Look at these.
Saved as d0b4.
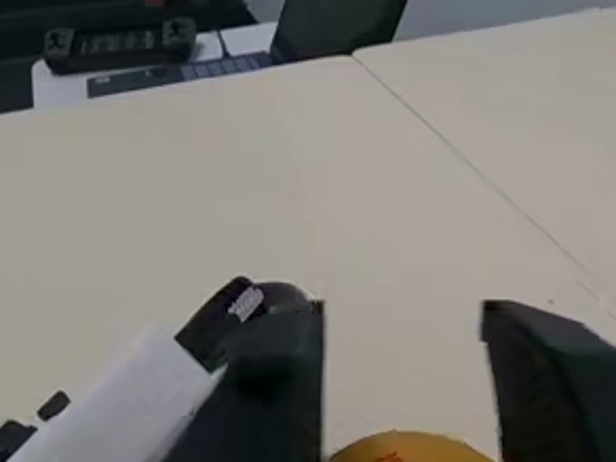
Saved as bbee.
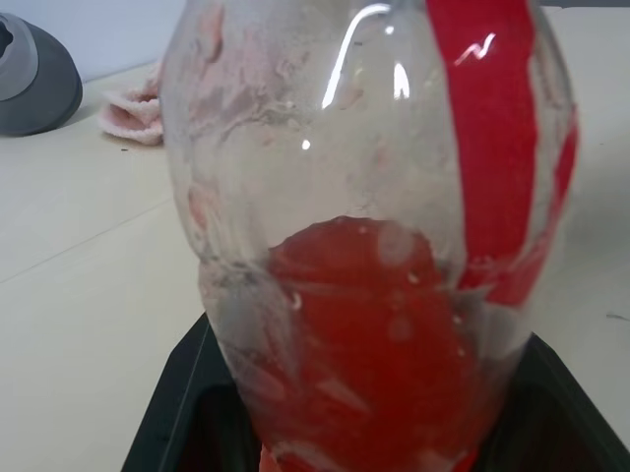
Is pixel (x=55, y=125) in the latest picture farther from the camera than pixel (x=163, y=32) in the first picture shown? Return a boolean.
False
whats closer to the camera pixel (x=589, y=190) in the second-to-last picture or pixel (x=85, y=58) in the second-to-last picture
Pixel (x=589, y=190) in the second-to-last picture
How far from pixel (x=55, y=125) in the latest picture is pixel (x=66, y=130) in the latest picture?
About 1.7cm
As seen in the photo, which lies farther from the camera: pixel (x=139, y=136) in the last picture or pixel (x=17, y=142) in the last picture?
Pixel (x=17, y=142) in the last picture
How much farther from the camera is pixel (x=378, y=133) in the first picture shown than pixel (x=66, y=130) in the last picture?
15.3cm
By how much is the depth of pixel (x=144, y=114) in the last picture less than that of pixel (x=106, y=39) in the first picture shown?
75.6cm
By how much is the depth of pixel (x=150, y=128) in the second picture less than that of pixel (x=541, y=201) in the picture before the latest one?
13.4cm
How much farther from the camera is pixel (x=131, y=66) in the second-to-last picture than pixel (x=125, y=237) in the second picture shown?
81.5cm
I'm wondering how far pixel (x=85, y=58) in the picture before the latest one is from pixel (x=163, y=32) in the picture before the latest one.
About 11.3cm
